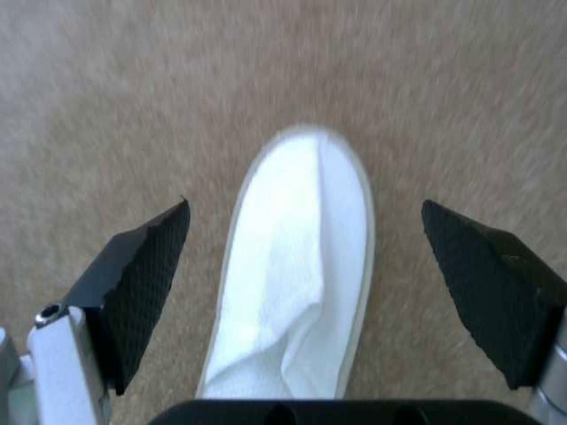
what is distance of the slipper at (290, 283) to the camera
17.5 cm.
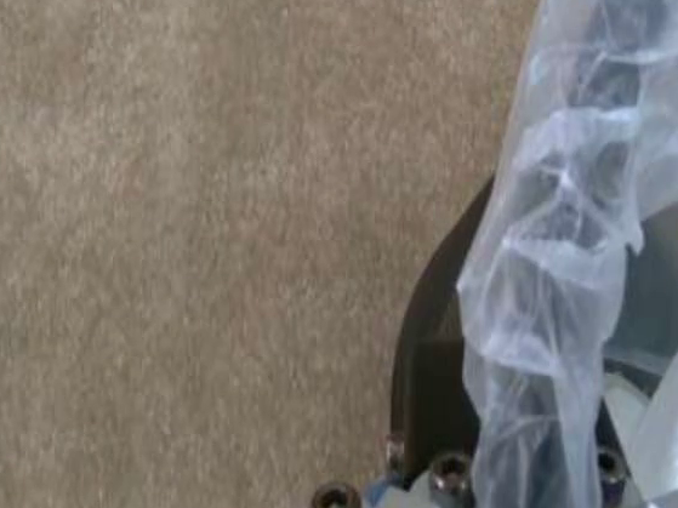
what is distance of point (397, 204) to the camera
42.2 cm.
